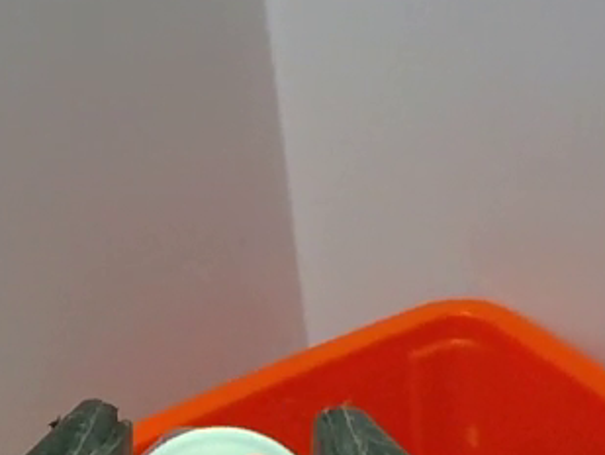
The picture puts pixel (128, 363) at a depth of 61 centimeters.
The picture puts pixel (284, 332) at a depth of 70 centimeters.
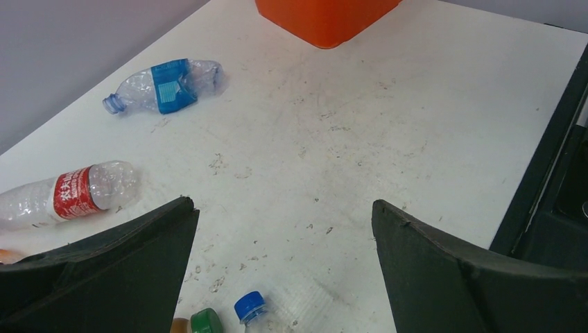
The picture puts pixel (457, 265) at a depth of 7 centimeters.
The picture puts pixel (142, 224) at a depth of 10 centimeters.
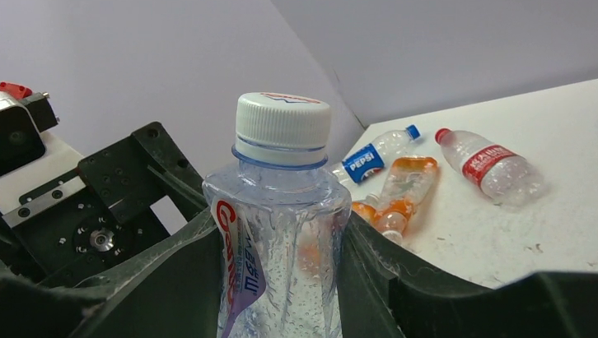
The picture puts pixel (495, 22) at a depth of 62 centimeters.
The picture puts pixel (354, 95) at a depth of 97 centimeters.
